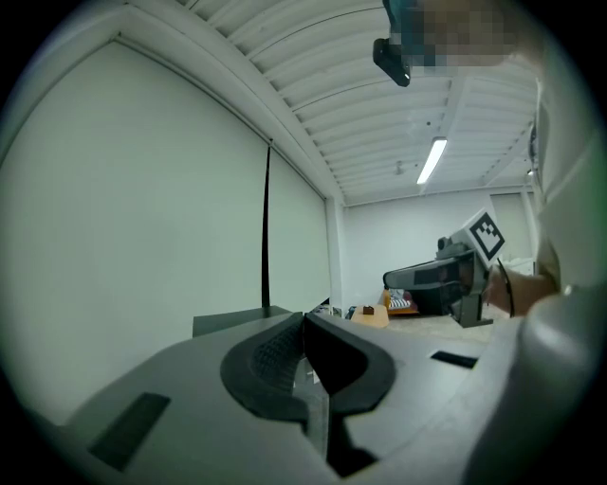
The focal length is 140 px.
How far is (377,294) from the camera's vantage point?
3.246m

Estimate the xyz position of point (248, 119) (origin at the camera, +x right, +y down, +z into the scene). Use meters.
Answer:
(-0.524, -1.185, 1.078)

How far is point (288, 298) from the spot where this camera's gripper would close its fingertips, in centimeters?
144.4

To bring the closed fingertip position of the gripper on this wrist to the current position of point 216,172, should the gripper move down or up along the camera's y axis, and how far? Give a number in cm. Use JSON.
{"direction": "up", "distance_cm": 54.4}

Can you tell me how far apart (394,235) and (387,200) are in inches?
37.99

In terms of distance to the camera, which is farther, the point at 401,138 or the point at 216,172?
the point at 401,138

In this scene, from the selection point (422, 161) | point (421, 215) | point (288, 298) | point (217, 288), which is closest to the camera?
point (217, 288)

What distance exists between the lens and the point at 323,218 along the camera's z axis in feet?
9.335

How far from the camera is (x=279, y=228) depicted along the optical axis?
1.451 meters

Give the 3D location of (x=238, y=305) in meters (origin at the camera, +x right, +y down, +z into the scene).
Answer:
(-0.458, 0.451, 0.929)

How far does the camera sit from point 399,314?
8.516 feet

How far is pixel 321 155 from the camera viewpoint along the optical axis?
83.62 inches

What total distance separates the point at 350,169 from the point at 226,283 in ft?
8.992

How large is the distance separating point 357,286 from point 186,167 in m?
3.871

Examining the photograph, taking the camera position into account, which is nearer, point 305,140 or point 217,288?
point 217,288

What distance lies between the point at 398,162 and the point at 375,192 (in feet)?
4.234

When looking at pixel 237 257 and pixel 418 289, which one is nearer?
pixel 418 289

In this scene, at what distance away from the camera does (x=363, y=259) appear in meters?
3.515

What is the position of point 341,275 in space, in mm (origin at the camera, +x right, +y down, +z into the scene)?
(777, 646, 2744)

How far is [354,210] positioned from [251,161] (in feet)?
10.583

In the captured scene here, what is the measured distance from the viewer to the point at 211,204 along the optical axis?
32.28 inches

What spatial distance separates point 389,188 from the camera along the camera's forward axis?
315.3cm

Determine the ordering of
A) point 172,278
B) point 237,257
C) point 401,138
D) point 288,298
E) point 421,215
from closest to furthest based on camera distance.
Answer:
point 172,278, point 237,257, point 288,298, point 401,138, point 421,215

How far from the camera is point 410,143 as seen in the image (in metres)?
1.670

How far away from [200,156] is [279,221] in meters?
0.909

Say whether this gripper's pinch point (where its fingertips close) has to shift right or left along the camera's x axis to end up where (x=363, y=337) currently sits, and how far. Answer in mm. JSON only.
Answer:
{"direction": "right", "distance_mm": 21}

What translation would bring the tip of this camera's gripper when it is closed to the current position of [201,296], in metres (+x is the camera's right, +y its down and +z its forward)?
(-0.593, 0.257, 0.592)
